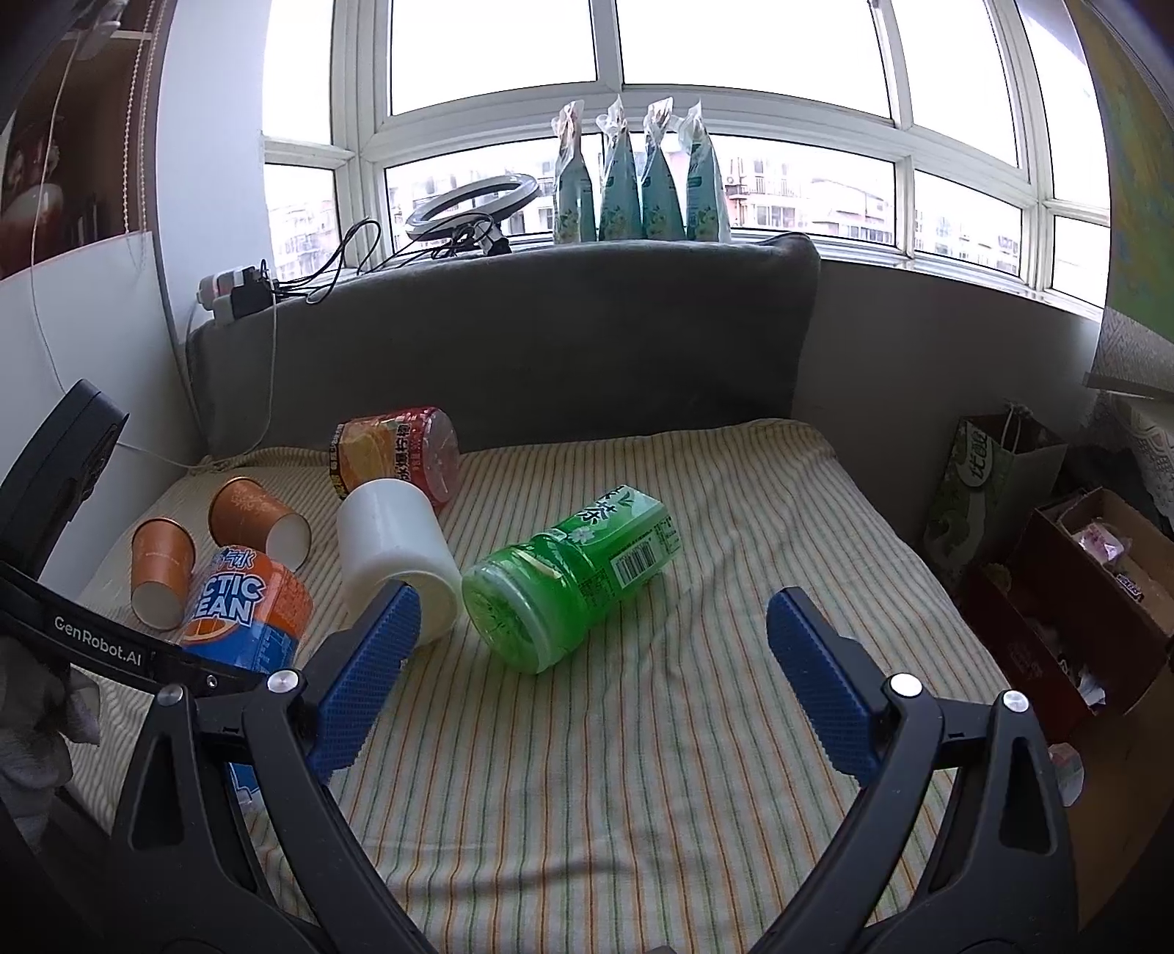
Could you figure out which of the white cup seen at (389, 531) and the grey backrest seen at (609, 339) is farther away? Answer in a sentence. Ranking the white cup seen at (389, 531) and the grey backrest seen at (609, 339) by depth, the farther comes out as the grey backrest.
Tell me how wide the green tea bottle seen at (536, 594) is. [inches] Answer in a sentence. For the green tea bottle seen at (536, 594), the width is 2.1 inches.
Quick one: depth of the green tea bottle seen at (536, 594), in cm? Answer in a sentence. The green tea bottle seen at (536, 594) appears at a camera distance of 19.6 centimeters.
